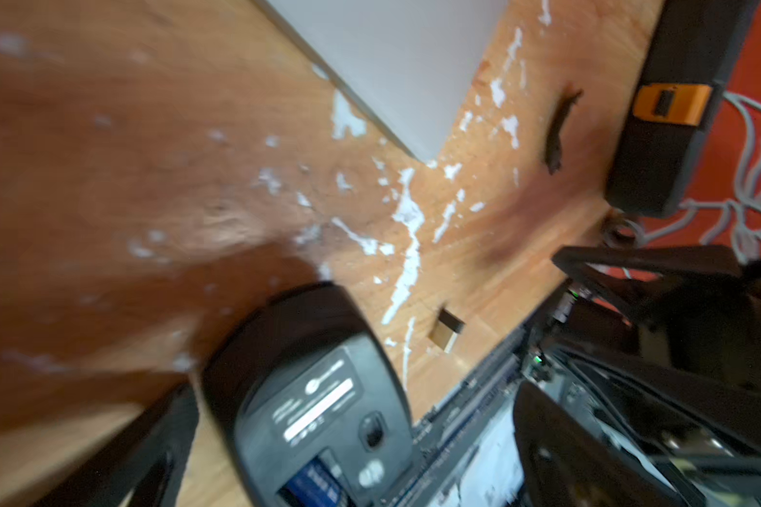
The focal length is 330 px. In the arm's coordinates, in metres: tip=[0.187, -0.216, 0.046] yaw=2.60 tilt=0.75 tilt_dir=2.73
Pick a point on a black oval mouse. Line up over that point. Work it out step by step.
Black oval mouse: pixel (310, 387)
Spot straight below the gripper: (339, 390)
Gap right in the picture ≈ -0.009 m
Gap up in the picture ≈ 0.005 m
Picture right, in the arm's axes = (cos(yaw), sin(yaw)) = (cos(2.60), sin(2.60)) = (-0.857, 0.516)
Picture up, in the arm's axes = (-sin(yaw), cos(yaw)) = (-0.516, -0.857)
Move = gap right × picture right + gap up × picture up = -0.009 × (-0.857, 0.516) + 0.005 × (-0.516, -0.857) = (0.005, -0.009) m
New position = tip + move = (0.187, -0.216) + (0.005, -0.009) = (0.192, -0.225) m
Distance to move = √(0.005² + (-0.009)²) = 0.010 m
Already lined up (within 0.02 m)? 0.010 < 0.02, so yes
